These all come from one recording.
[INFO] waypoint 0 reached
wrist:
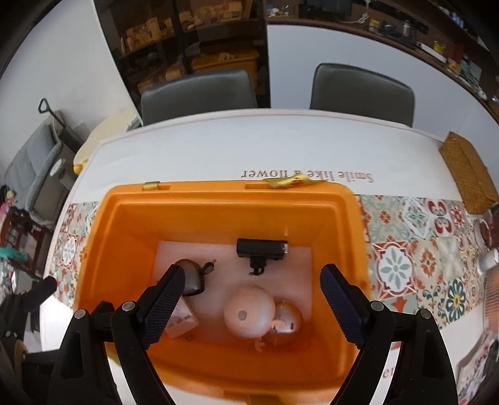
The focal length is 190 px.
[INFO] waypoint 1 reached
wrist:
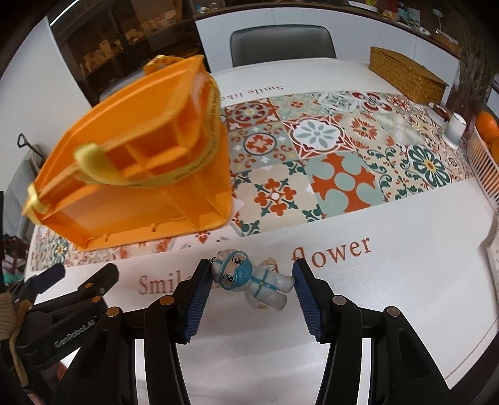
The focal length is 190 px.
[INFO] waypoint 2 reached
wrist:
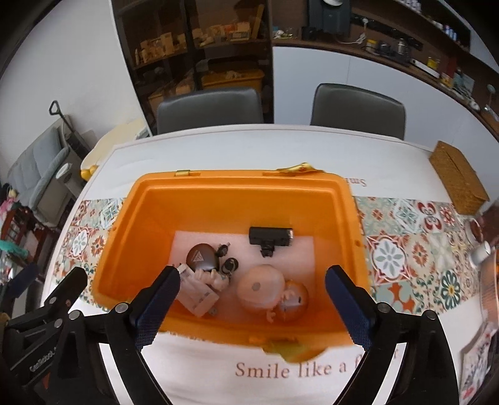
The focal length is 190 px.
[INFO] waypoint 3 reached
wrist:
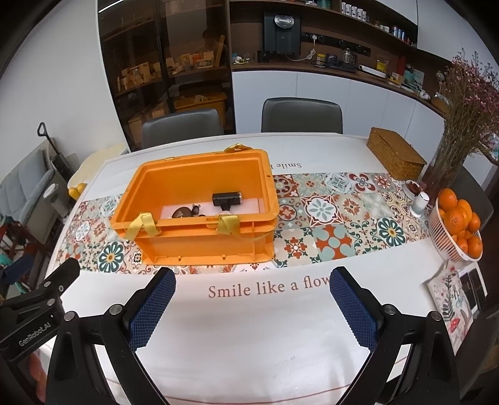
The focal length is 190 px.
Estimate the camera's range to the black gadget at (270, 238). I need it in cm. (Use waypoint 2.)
Approx. 29.6 cm.
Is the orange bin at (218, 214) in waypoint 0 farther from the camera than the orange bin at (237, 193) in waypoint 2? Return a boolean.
False
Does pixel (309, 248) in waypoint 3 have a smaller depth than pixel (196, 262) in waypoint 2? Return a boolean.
False
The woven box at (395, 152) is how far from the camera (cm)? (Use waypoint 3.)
Approx. 52.4 cm.
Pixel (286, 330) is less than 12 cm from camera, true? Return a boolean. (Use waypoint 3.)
False
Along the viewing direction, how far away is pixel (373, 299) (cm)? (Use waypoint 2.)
Approx. 26.0 cm.
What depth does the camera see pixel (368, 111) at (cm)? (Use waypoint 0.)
Approx. 46.1 cm.
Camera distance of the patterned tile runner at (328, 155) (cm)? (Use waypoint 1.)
Approx. 24.7 cm.
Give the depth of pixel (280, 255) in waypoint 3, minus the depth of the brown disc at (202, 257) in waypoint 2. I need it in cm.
11.0 cm.
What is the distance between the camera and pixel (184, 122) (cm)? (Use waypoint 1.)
Approx. 12.1 cm.
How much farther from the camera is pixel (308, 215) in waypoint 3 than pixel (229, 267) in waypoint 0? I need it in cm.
18.5 cm.
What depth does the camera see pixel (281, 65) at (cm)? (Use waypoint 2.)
Approx. 72.1 cm.
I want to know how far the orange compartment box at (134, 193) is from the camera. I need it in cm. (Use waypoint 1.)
Approx. 15.7 cm.
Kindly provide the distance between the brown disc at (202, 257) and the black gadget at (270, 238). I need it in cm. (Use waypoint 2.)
Approx. 11.0 cm.
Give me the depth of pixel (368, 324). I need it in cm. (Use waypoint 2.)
Approx. 5.9 cm.
